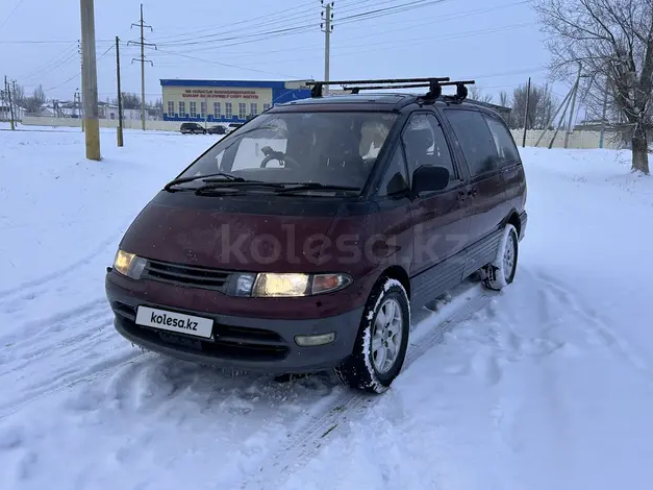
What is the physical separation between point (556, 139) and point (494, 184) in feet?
149

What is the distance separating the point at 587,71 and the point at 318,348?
20.2 m

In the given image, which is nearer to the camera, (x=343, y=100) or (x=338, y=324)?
(x=338, y=324)

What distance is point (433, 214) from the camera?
12.7 ft

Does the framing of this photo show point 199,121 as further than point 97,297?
Yes

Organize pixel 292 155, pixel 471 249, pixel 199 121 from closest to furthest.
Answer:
pixel 292 155 → pixel 471 249 → pixel 199 121

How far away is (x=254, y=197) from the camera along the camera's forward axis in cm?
334

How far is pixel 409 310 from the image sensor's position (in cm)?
362

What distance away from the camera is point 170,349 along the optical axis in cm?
308

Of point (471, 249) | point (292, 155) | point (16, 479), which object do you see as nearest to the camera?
point (16, 479)

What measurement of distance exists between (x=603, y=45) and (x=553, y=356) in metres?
18.6

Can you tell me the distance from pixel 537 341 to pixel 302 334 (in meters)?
2.15

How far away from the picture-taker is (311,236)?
3.01 metres

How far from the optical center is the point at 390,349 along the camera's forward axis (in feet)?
11.3

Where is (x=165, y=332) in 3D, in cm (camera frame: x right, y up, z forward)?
(-90, -48, 308)

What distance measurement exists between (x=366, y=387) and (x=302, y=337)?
593mm

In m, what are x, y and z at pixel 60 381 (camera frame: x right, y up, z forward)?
(-1.62, -0.83, 3.41)

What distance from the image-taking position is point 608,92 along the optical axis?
62.4ft

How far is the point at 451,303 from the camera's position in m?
4.95

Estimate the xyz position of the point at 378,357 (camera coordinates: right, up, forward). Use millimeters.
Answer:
(317, -680, 3315)

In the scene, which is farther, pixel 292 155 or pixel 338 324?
pixel 292 155

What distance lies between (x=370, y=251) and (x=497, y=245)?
2652 millimetres

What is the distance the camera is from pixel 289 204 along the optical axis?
321 centimetres
